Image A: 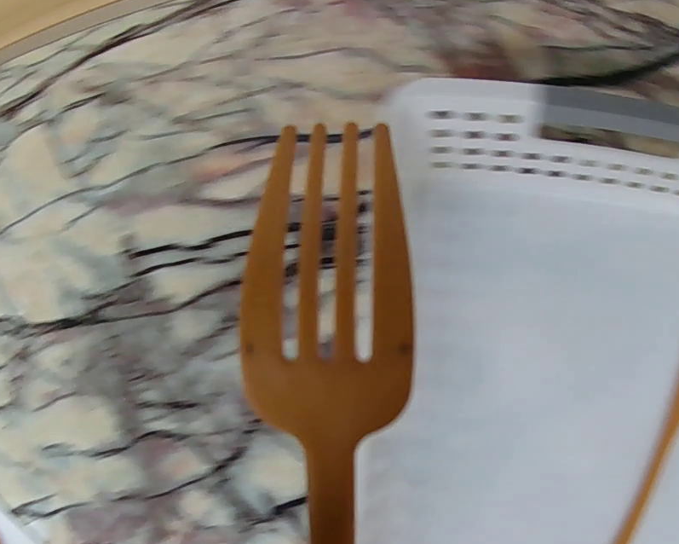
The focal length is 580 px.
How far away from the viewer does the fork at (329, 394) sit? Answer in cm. approx. 9.1 centimeters
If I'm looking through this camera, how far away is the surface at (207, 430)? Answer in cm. approx. 29.4 centimeters
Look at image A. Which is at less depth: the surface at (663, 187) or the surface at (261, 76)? the surface at (663, 187)
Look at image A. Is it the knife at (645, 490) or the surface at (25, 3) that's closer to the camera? the knife at (645, 490)
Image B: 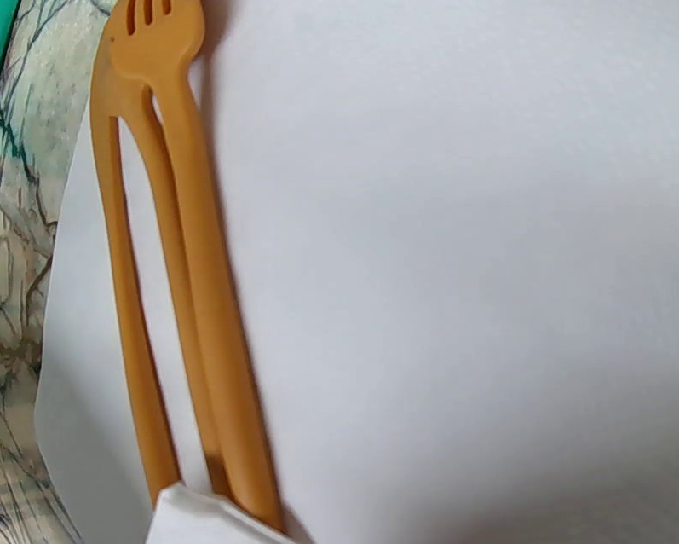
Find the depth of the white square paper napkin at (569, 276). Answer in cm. approx. 6.5 centimeters
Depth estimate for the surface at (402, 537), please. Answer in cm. approx. 8.1 centimeters
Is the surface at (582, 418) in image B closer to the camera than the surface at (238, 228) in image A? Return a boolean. true
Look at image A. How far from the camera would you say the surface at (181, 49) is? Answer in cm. approx. 35.8 centimeters
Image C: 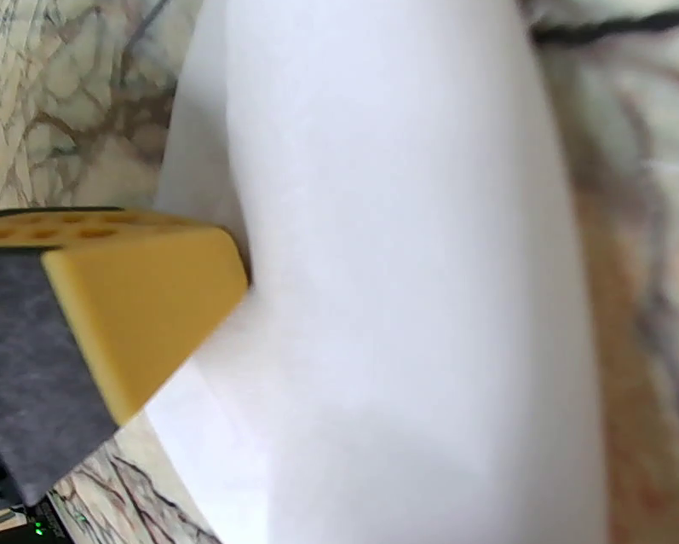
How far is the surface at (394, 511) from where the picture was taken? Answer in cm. approx. 8.6 centimeters
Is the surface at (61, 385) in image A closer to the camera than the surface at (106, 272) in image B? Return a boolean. false
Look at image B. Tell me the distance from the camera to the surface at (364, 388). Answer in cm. approx. 8.7 centimeters
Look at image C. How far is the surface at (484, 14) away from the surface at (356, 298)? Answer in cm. approx. 4.5 centimeters
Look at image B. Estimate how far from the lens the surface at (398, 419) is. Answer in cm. approx. 8.2 centimeters
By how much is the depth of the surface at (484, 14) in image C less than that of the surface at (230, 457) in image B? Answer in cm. 3.3 centimeters
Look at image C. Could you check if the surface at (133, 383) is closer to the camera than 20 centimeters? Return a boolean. true
